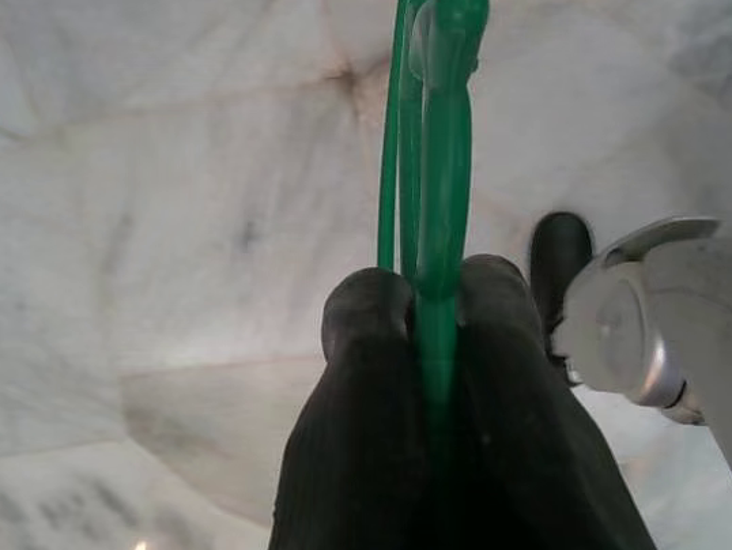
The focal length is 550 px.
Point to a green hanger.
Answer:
(440, 153)

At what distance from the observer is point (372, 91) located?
60.1cm

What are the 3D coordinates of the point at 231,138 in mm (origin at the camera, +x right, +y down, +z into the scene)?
(-153, -156, 632)

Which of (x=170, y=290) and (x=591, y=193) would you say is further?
(x=170, y=290)

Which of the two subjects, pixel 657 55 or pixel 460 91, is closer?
pixel 460 91

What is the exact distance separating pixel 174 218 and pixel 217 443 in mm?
280

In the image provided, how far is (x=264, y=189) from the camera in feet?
2.080

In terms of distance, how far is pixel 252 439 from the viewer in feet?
2.211

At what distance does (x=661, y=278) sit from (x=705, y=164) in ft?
1.343

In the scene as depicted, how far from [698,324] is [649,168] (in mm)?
426

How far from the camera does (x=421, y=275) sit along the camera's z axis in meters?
0.076

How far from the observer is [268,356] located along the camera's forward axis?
657 mm

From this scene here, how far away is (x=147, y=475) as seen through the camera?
2.312 ft

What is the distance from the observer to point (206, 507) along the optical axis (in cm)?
69.7

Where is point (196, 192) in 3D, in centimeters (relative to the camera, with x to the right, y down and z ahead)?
(-19.8, -9.6, 64.7)

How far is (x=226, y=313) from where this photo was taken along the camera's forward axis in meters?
0.659

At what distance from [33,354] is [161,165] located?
1.001 feet

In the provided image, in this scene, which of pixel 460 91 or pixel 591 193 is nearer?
pixel 460 91
